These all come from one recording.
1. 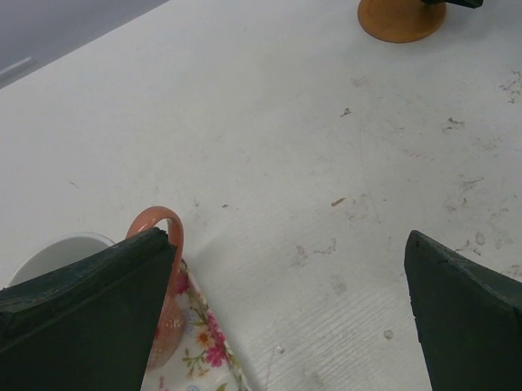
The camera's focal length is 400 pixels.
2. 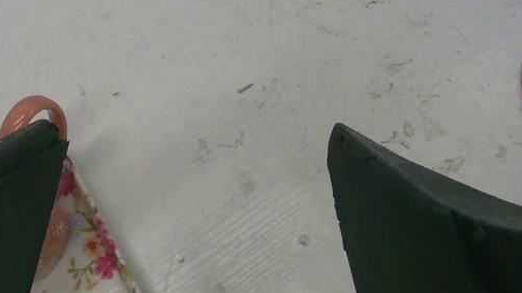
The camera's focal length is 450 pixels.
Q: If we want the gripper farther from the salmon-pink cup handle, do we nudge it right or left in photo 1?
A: Right.
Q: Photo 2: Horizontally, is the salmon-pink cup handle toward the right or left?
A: Left.
